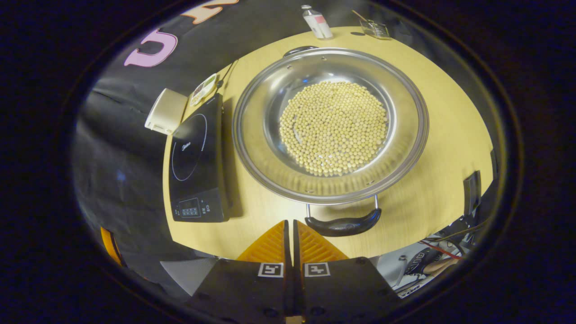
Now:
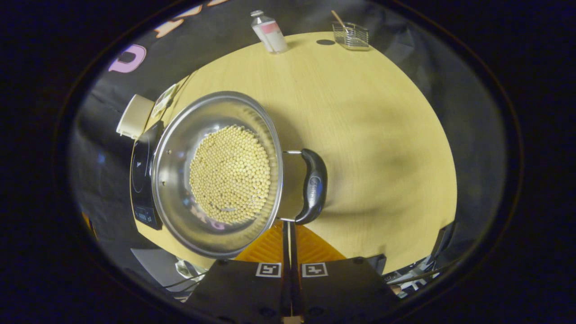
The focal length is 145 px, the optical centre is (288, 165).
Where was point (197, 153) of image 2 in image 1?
[294, 106]
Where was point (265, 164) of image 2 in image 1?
[379, 103]
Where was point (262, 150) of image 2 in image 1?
[372, 93]
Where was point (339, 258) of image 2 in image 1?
on the gripper
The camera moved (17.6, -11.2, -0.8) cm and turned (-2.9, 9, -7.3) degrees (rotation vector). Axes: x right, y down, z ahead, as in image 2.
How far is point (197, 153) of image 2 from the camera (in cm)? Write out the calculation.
In image 1: (294, 106)
Lens distortion: too large to triangulate
Estimated depth ≈ 25.5 cm
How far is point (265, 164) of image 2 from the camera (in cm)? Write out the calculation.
In image 1: (379, 103)
Lens distortion: too large to triangulate
Estimated depth ≈ 21.8 cm
